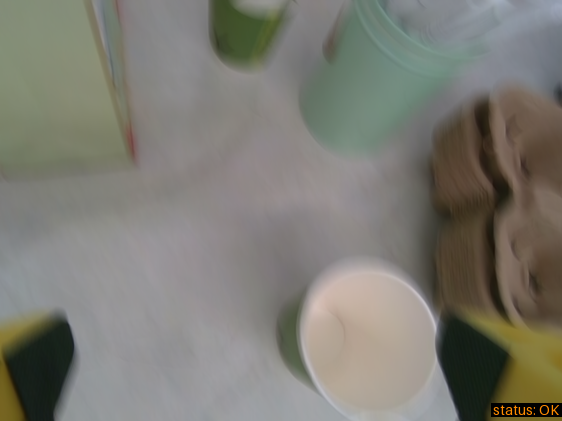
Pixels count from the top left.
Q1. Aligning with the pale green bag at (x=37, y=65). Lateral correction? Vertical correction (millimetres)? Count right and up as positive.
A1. [-121, 44]

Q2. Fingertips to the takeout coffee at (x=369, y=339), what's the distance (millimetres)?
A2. 238

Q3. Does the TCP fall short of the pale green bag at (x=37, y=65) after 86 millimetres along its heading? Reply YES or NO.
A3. YES

